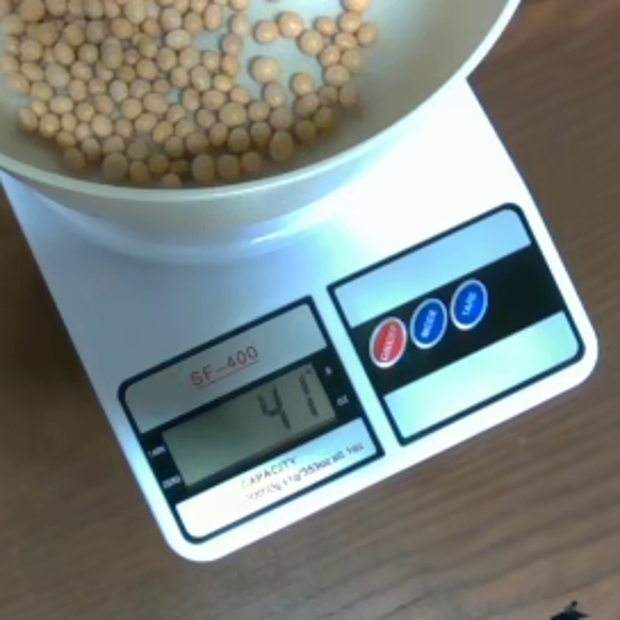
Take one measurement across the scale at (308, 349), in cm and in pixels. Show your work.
Physical span ≈ 15.1 cm
Edge pixels: (89, 376), (519, 175)
Apparent span = sqrt((519 - 89)^2 + (376 - 175)^2) = 475 px
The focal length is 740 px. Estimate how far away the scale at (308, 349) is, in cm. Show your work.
Depth = focal length * physical span / apparent span = 740 * 15.1 / 475 = 23.5 cm
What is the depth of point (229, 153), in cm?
21.8
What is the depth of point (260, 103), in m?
0.218
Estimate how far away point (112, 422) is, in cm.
23.0
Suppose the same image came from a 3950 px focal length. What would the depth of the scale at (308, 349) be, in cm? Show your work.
Depth = focal length * physical span / apparent span = 3950 * 15.1 / 475 = 125.6 cm
